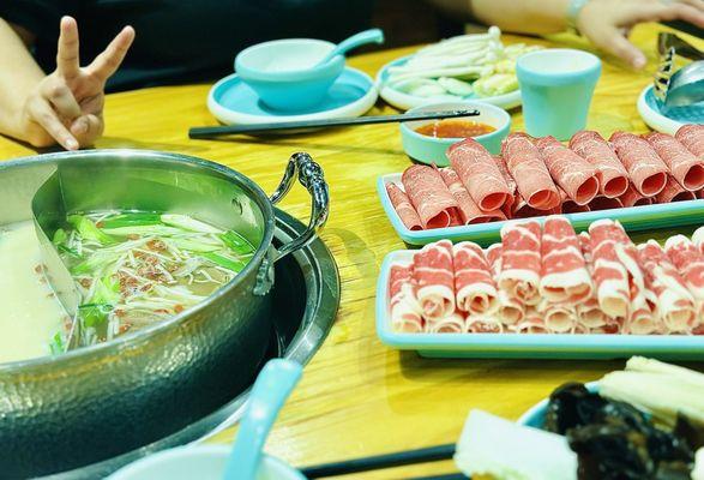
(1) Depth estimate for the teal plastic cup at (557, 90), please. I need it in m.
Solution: Approx. 0.964 m
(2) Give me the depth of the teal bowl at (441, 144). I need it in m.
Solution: Approx. 0.952 m
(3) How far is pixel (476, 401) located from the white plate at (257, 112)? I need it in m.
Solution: Approx. 0.456 m
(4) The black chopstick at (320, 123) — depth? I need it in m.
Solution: Approx. 1.034 m
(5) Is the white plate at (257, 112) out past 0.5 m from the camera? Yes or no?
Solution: Yes
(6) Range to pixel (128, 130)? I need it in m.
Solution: Approx. 1.074 m
